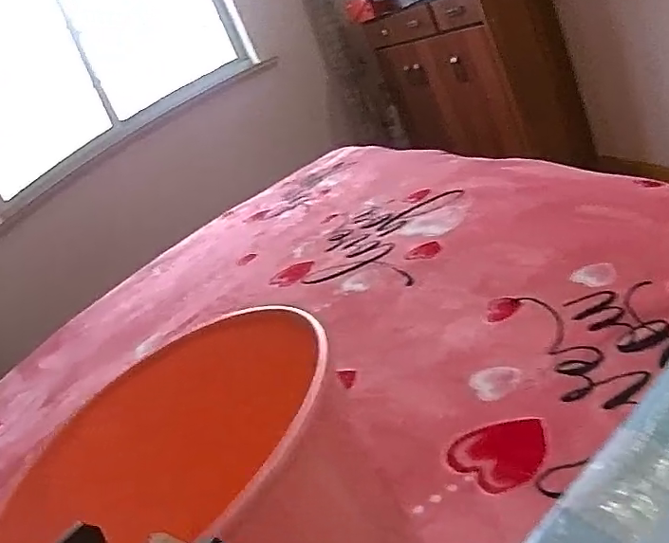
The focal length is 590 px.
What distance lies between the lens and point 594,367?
0.49 meters

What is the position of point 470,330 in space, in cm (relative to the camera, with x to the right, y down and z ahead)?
(15.1, 6.5, 63.9)

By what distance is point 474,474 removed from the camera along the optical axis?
454mm

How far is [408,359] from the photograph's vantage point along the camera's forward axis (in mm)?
647

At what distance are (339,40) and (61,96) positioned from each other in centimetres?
132.8

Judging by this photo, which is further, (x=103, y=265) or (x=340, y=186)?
(x=103, y=265)

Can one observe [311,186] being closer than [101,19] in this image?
Yes

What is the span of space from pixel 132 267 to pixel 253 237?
1.49m

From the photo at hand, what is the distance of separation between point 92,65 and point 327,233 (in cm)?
205.2

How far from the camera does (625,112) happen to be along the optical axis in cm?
177.3

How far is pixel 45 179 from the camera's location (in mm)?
2492

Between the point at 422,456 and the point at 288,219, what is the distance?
0.94 m

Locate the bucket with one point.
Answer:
(238,476)

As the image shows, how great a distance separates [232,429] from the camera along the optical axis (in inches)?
13.21

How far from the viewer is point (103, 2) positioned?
8.079ft

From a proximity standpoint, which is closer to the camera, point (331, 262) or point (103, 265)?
point (331, 262)

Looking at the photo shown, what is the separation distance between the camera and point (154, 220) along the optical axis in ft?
8.69

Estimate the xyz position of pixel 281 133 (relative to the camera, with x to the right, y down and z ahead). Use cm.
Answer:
(-27.2, -66.5, 276.6)
